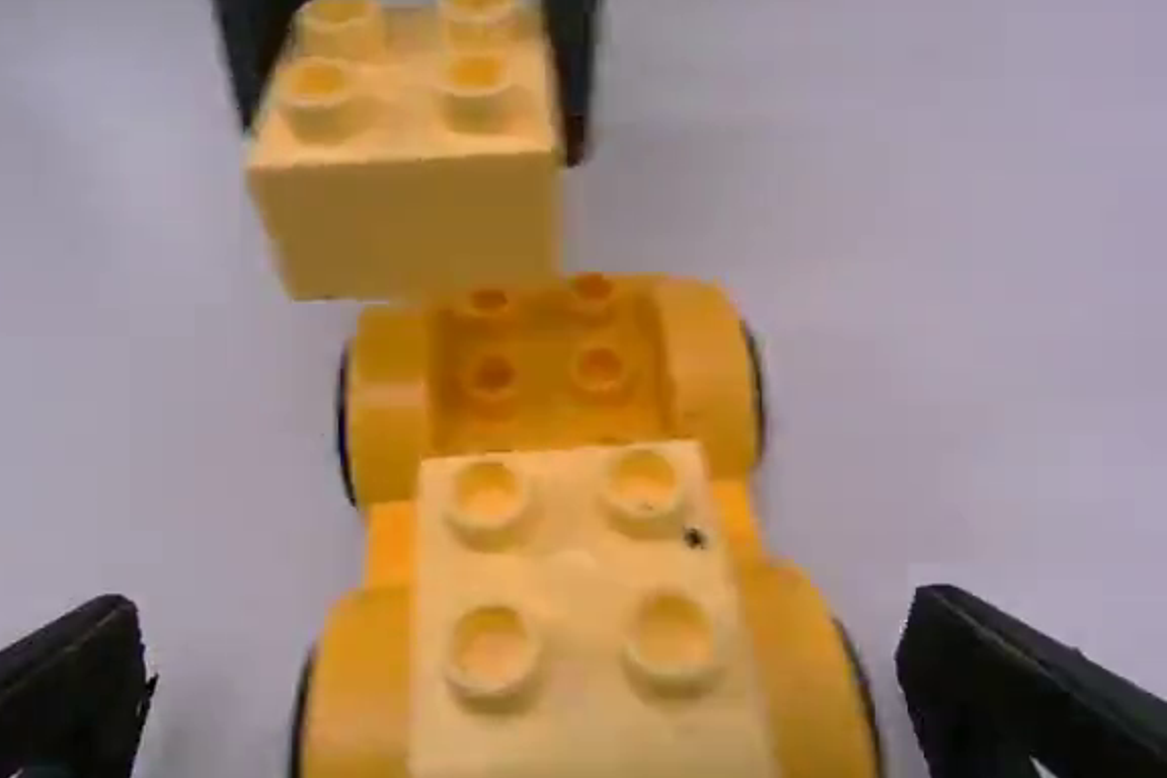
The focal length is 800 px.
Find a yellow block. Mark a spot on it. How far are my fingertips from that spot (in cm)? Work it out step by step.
Where the fingertips would meet: pixel (526, 636), depth ≈ 9.5 cm
Yellow block: pixel (584, 675), depth ≈ 7.0 cm
Forward = object depth - fingertip depth = 7.0 - 9.5 = -2.5 cm
Right of the fingertips ≈ 0.5 cm
Down from the fingertips ≈ -0.6 cm
Straight-line distance = √(forward² + right² + down²) = √((-2.5)² + 0.5² + (-0.6)²) = 2.6 cm
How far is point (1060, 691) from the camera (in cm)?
6.8
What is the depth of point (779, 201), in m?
0.18
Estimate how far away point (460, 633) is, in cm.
7.2
